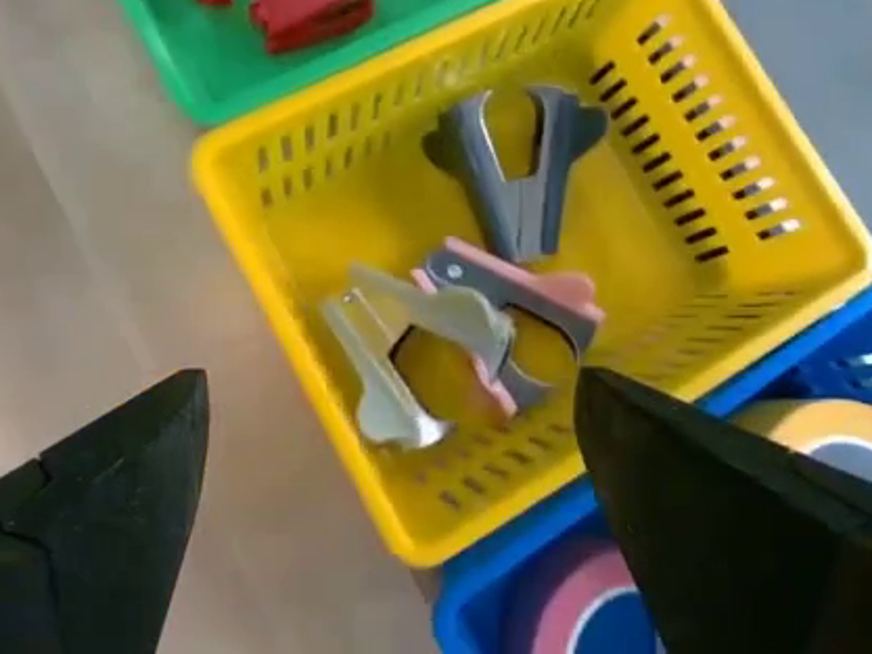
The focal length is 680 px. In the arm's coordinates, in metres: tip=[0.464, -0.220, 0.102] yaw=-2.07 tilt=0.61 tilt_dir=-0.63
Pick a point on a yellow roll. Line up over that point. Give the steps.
Yellow roll: pixel (843, 433)
Going straight down, the gripper lands at: (348, 416)
Offset right in the image ≈ 0.124 m
Offset up in the image ≈ -0.005 m
Image right, in the arm's axes = (cos(yaw), sin(yaw)) = (cos(-2.07), sin(-2.07)) = (-0.479, -0.878)
Image up, in the arm's axes = (-sin(yaw), cos(yaw)) = (0.878, -0.479)
Move = offset right * image right + offset up * image up = 0.124 * (-0.479, -0.878) + (-0.005) * (0.878, -0.479) = (-0.064, -0.106) m
Goal = tip + move = (0.464, -0.220) + (-0.064, -0.106) = (0.400, -0.326) m
Distance to move = sqrt((-0.064)^2 + (-0.106)^2) = 0.124 m
Lined up to begin with (within 0.02 m)? 0.124 >= 0.02, so no
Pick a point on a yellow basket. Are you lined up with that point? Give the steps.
Yellow basket: pixel (718, 243)
Going straight down, the gripper lands at: (348, 416)
Offset right in the image ≈ 0.119 m
Offset up in the image ≈ 0.055 m
Image right, in the arm's axes = (cos(yaw), sin(yaw)) = (cos(-2.07), sin(-2.07)) = (-0.479, -0.878)
Image up, in the arm's axes = (-sin(yaw), cos(yaw)) = (0.878, -0.479)
Move = offset right * image right + offset up * image up = 0.119 * (-0.479, -0.878) + 0.055 * (0.878, -0.479) = (-0.009, -0.131) m
Goal = tip + move = (0.464, -0.220) + (-0.009, -0.131) = (0.455, -0.351) m
Distance to move = sqrt((-0.009)^2 + (-0.131)^2) = 0.131 m
Lined up (within 0.02 m)? 0.131 >= 0.02, so no
